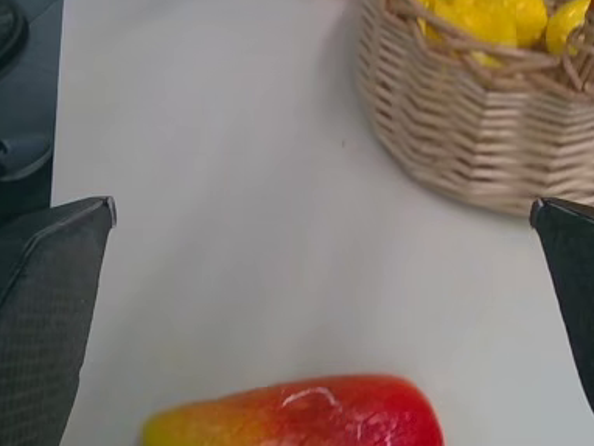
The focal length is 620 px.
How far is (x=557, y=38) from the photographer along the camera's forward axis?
0.342 m

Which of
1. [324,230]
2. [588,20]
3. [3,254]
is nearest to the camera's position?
[3,254]

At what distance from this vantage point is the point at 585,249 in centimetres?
8.8

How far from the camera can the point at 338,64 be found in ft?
1.275

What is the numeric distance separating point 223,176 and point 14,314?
0.278 meters

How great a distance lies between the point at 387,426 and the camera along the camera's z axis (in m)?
0.236

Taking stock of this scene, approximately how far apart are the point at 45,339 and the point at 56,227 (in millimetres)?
14

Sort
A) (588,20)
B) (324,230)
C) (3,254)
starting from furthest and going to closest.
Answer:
(324,230), (588,20), (3,254)

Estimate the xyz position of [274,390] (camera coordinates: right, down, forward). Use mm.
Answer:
(-9, 64, 246)

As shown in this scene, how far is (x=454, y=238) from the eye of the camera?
1.035 ft

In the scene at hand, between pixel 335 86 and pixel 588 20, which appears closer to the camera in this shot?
pixel 588 20

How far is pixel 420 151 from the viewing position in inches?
12.43

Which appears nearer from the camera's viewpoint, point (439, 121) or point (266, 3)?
point (439, 121)

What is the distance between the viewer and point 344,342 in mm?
288

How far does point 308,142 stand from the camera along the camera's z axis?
351 millimetres

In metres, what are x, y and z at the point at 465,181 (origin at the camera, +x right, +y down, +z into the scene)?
(0.085, -0.022, 0.312)

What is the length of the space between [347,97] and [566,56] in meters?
0.152

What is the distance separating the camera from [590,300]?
0.286 feet

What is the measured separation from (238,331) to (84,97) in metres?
0.190

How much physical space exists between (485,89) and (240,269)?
143mm

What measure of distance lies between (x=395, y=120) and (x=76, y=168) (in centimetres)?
18.4

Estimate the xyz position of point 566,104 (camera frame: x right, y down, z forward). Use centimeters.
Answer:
(11.1, -4.9, 25.3)

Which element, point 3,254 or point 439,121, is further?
point 439,121
